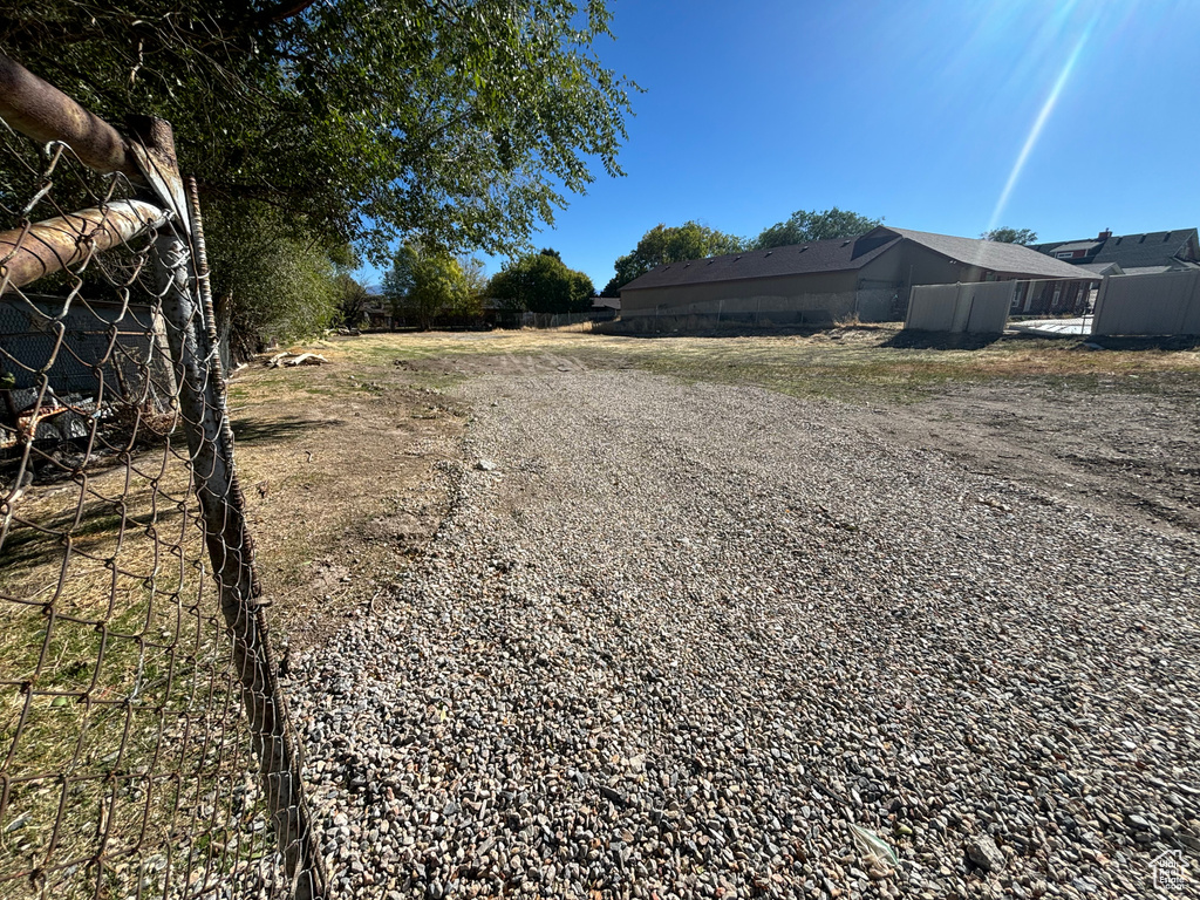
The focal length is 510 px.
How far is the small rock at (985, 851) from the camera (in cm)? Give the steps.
Endpoints: (966, 854), (1002, 854)
Actual size ≈ 13.6 cm
Size in pixels = 1002 - 966 = 36 px
Depth = focal length · actual size / size in pixels = 510 · 13.6 / 36 = 192.7 cm
